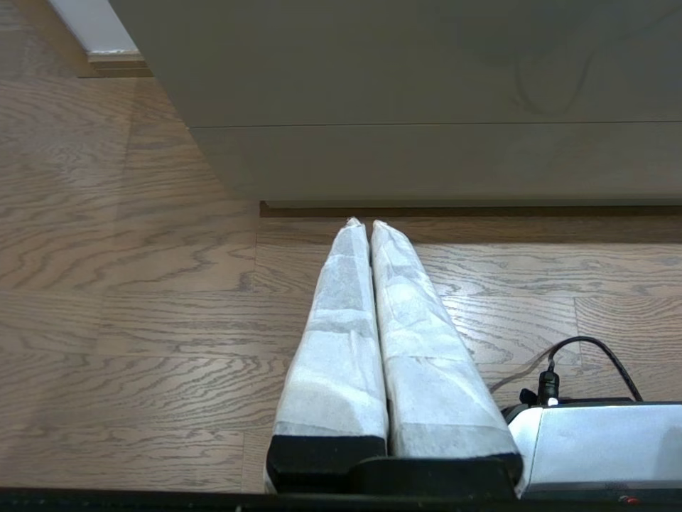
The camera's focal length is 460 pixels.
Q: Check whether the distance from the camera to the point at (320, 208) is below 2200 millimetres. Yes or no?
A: Yes
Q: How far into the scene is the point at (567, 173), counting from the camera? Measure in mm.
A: 747 millimetres
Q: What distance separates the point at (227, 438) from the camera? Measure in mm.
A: 823 millimetres
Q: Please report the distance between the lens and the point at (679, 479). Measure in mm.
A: 566 millimetres
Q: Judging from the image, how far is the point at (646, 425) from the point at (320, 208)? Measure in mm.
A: 632 millimetres
